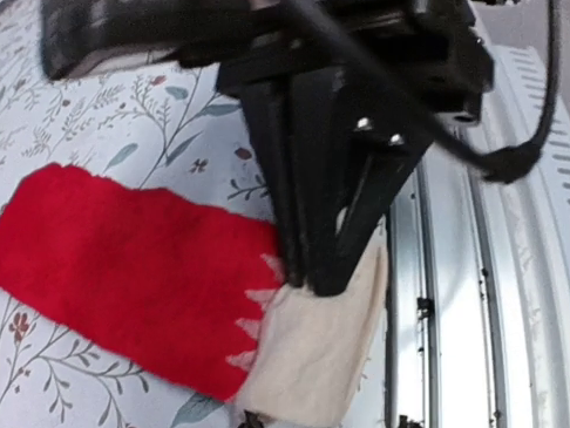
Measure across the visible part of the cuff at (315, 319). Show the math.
Real size ≈ 4.4 cm
Edges: (269, 303), (373, 339)
Size in the image = √((373 - 269)² + (339 - 303)²) = 110 px
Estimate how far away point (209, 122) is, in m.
0.229
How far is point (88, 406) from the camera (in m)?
0.144
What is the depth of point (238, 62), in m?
0.144
